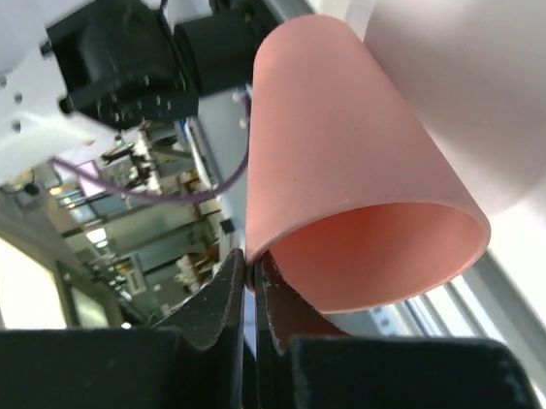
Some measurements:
Q: So how far is the surface at (391, 125) from the surface at (498, 26)?
A: 0.054 meters
Q: What's the z-distance of the surface at (391, 125) from the camera?
A: 0.127 meters
Q: So how far away from us is the surface at (238, 307) in this picture?
A: 0.090 meters
Q: depth from camera for the surface at (256, 224)
A: 0.126 meters
Q: what depth is the surface at (61, 24) at
A: 0.247 meters
Q: How far into the scene is the surface at (177, 356), counting from the camera?
A: 0.032 meters
